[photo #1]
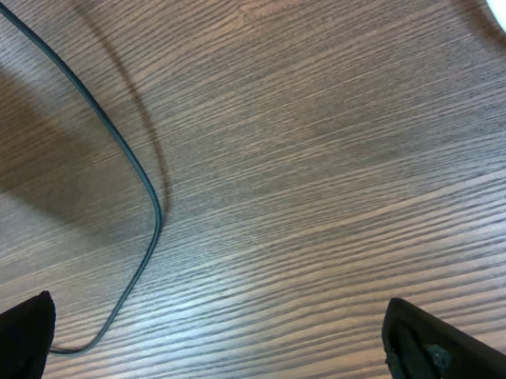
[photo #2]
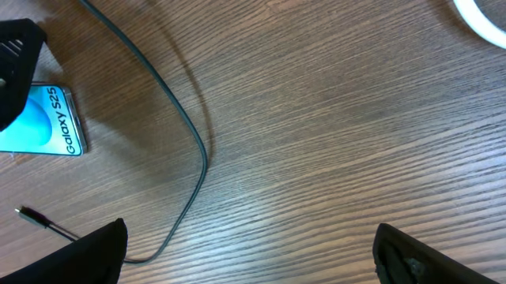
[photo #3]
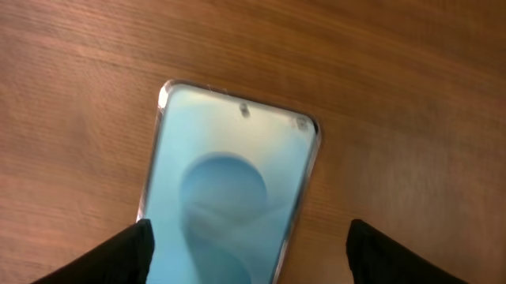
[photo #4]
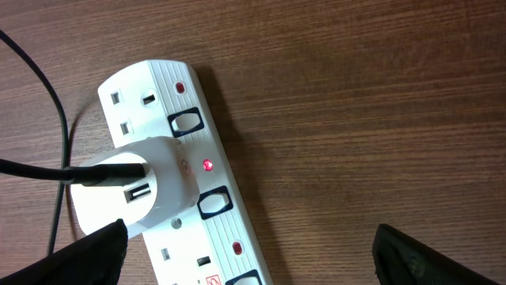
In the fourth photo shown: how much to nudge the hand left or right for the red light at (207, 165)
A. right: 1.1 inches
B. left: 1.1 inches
B

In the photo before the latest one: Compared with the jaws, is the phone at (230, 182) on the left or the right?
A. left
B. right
A

